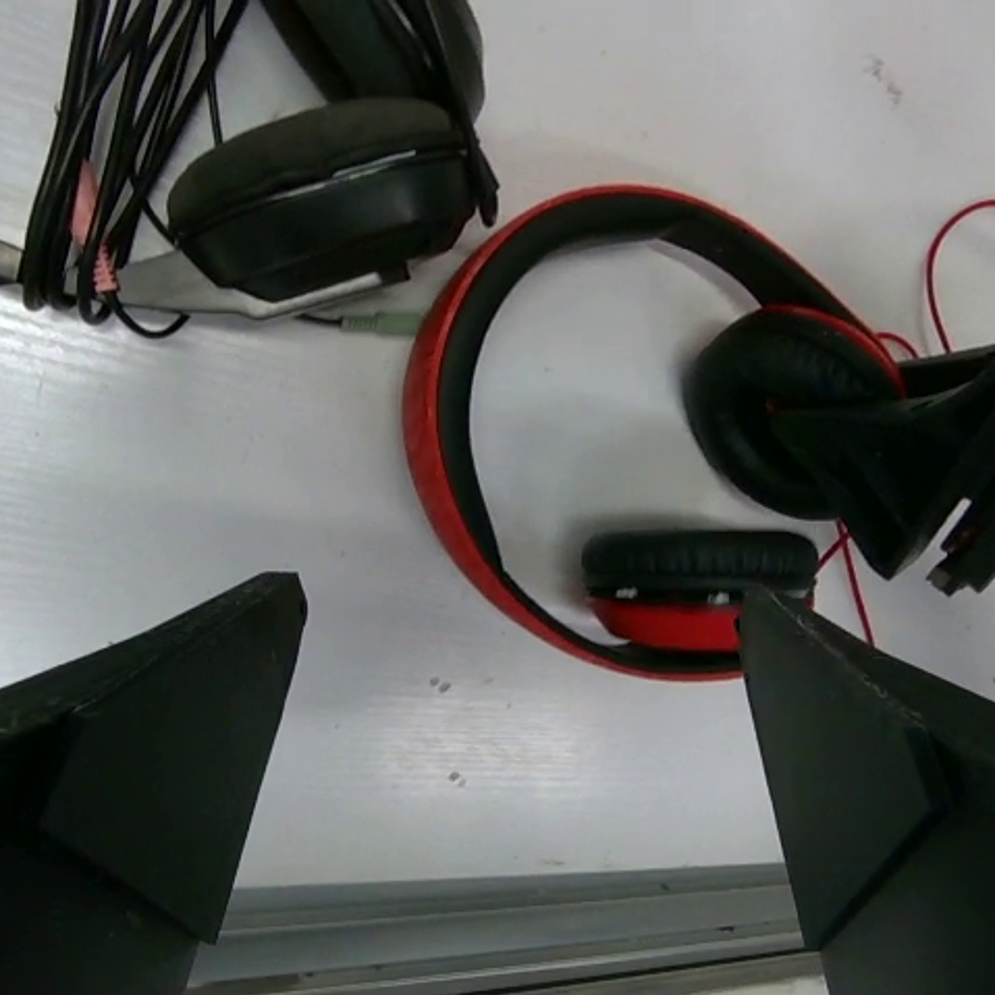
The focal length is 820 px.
> distance gripper fingertips→the headphones seen at 665,590? Reply in plain English.
The separation between the fingertips and the headphones seen at 665,590 measures 0.16 meters.
